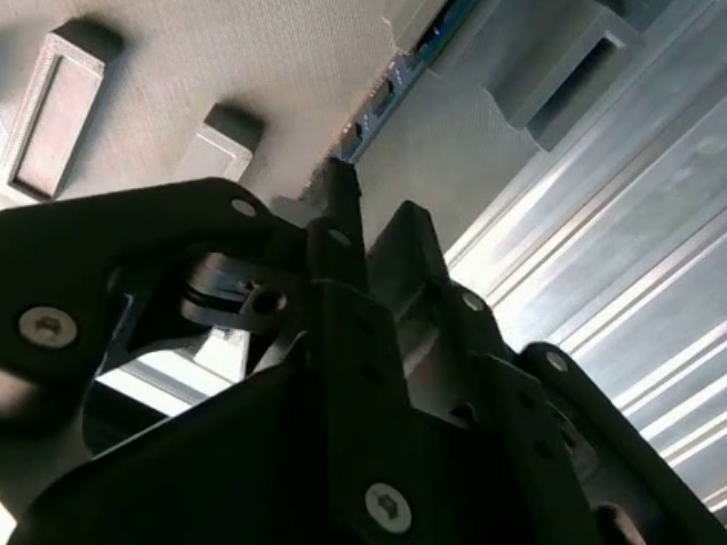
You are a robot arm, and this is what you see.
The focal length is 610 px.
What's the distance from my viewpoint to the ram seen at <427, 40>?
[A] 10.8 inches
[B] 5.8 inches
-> B
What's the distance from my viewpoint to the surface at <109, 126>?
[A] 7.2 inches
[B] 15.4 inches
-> A
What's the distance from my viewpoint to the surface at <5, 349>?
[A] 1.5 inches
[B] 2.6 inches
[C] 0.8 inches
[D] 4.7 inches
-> B
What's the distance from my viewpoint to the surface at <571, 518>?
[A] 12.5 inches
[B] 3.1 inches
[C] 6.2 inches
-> B
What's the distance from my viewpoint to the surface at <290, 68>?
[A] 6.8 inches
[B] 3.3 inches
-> A
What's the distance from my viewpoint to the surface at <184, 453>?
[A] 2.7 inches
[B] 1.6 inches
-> A
